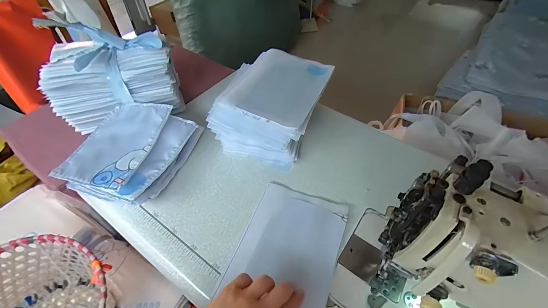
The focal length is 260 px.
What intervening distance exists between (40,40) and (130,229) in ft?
2.827

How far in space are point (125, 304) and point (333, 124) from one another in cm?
77.7

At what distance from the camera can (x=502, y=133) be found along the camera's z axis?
73.7 centimetres

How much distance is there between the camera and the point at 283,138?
19.03 inches

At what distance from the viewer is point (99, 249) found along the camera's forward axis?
865 mm

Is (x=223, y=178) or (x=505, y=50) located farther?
(x=505, y=50)

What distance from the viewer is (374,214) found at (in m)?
0.484

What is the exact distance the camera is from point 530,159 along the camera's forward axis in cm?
70.4

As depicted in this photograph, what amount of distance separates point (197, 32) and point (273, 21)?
22.68 inches

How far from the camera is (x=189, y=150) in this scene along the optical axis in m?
0.566

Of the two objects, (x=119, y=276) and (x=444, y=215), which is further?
(x=119, y=276)

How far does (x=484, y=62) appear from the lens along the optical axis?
1816 mm

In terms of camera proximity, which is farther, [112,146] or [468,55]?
[468,55]

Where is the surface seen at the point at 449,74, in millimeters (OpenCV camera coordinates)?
(1243, -560, 1841)

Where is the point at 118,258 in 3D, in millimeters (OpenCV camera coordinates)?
(-507, 341, 848)

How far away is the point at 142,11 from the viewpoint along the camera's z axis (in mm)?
2369

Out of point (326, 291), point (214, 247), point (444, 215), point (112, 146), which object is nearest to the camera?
point (444, 215)

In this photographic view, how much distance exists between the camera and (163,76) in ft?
1.833

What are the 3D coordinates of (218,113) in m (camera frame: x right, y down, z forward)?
(-0.107, -0.078, 0.502)

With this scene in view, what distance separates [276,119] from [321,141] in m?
0.165

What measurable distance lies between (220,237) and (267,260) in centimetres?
9.3

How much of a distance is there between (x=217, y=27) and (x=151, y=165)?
5.360 feet

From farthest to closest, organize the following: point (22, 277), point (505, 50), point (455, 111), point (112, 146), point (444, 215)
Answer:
point (505, 50) → point (455, 111) → point (22, 277) → point (112, 146) → point (444, 215)
